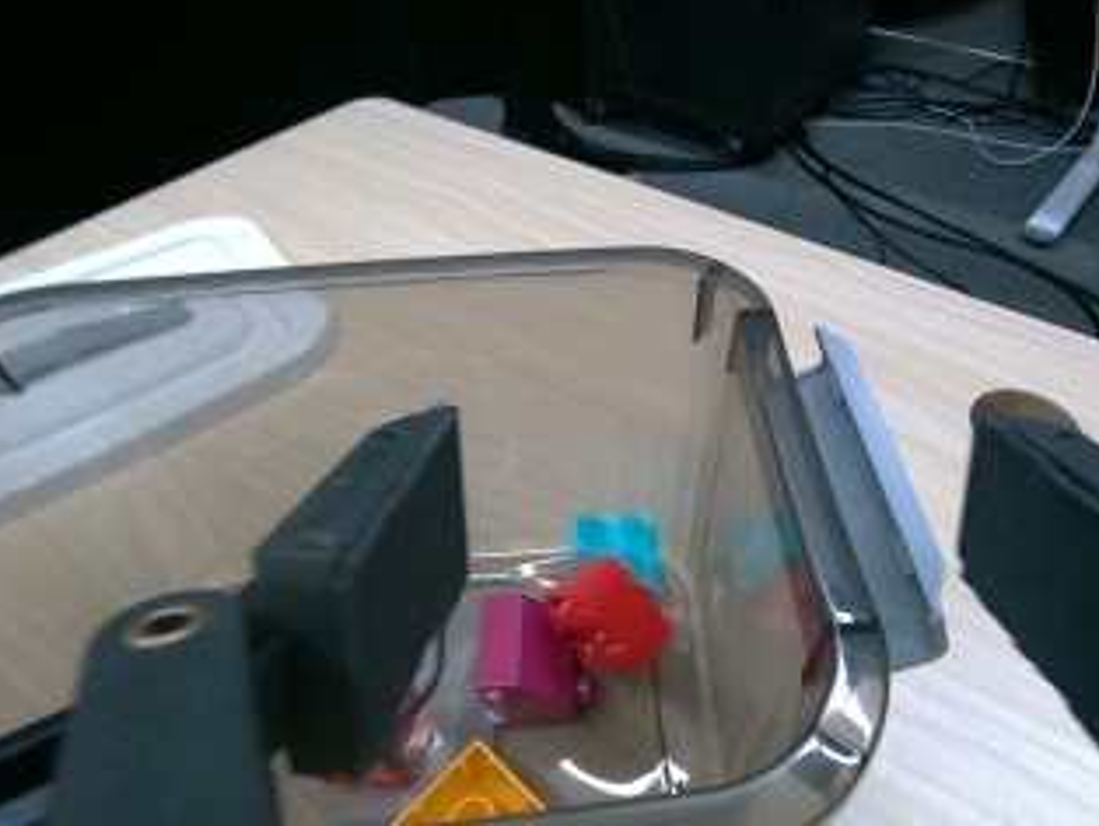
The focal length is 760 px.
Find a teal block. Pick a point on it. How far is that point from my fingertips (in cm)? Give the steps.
Where the fingertips would meet: pixel (705, 463), depth ≈ 11.2 cm
Teal block: pixel (621, 544), depth ≈ 28.0 cm
Ahead = object depth - fingertip depth = 28.0 - 11.2 = 16.8 cm
Right of the fingertips ≈ -1.7 cm
Down from the fingertips ≈ 4.2 cm
Straight-line distance = √(ahead² + right² + down²) = √(16.8² + (-1.7)² + 4.2²) = 17.4 cm
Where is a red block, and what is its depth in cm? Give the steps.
Location: (607, 617)
Opposite edges: (567, 577), (653, 664)
Span in pixels = √((653 - 567)² + (664 - 577)²) = 122 px
Real span ≈ 4.2 cm
Distance from the camera = focal length · real span / span in pixels = 760 · 4.2 / 122 = 26.2 cm
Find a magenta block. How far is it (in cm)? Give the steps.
Location: (526, 663)
Opposite edges: (533, 596), (533, 722)
Span in pixels = 722 - 596 = 126 px
Real span ≈ 4.0 cm
Distance from the camera = focal length · real span / span in pixels = 760 · 4.0 / 126 = 24.1 cm
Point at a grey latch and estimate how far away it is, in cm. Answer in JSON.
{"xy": [866, 488], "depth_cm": 17.6}
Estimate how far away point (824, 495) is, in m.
0.166
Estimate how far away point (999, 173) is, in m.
1.778
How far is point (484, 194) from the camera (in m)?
0.510
